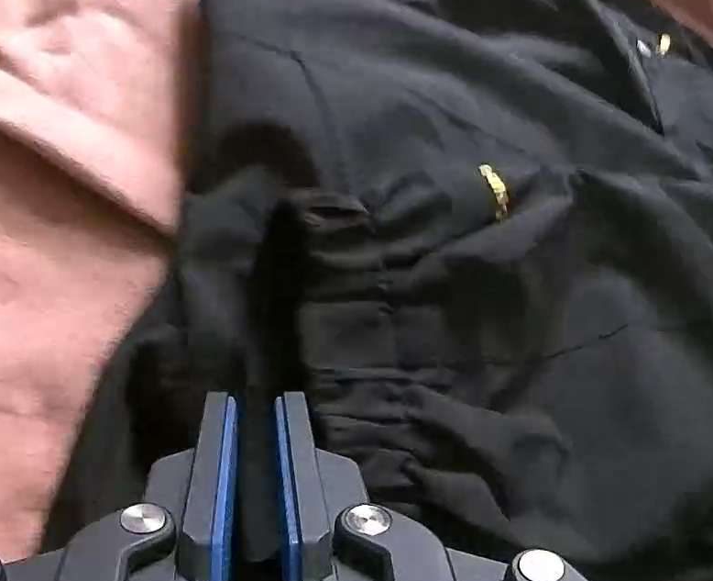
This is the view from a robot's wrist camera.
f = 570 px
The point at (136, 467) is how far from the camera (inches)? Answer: 5.6 inches.
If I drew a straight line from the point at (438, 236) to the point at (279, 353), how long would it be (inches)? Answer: 2.6 inches.
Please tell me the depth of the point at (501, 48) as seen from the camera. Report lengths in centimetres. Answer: 27.7 centimetres.
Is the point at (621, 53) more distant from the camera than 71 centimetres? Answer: No.
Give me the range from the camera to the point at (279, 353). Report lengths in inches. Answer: 6.3 inches.
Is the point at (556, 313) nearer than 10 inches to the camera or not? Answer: Yes.
